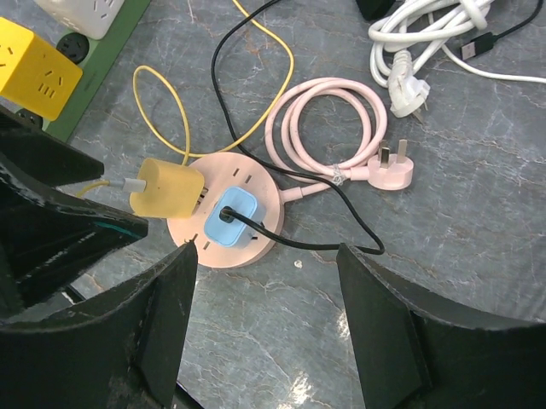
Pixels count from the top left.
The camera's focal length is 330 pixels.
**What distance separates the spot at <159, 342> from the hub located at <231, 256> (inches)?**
7.0

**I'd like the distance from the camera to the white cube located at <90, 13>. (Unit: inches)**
11.9

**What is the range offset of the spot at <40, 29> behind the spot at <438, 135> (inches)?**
3.5

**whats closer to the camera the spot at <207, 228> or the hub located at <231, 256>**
spot at <207, 228>

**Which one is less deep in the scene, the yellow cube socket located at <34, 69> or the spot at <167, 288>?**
spot at <167, 288>

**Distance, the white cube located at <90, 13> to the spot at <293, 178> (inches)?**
9.5

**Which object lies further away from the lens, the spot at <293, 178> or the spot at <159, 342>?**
spot at <293, 178>

